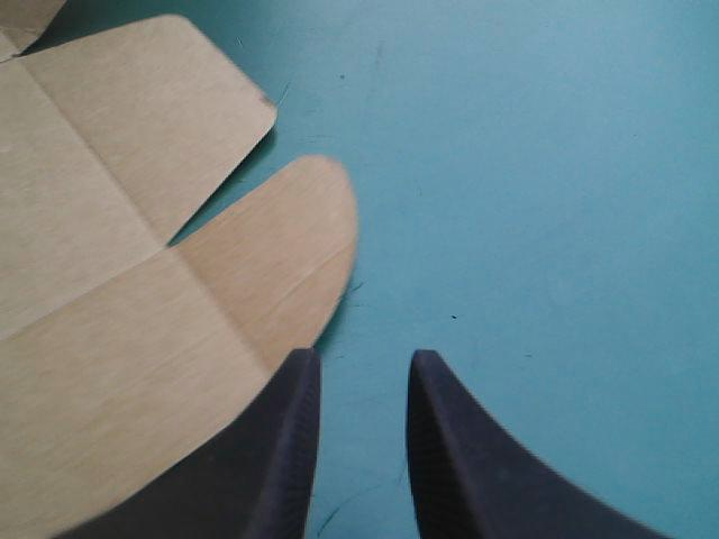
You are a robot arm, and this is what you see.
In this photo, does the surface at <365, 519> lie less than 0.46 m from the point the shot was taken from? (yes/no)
yes
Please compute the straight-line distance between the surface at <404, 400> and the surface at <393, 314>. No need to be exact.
It's about 0.04 m.
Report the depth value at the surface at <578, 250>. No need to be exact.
I'd say 0.30 m.
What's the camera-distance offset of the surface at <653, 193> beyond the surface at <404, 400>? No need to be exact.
Approximately 0.08 m.
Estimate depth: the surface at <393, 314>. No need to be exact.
Estimated at 0.27 m.
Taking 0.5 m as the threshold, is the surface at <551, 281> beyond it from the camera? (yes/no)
no
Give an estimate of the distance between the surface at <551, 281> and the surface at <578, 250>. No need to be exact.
Best guess: 0.03 m.
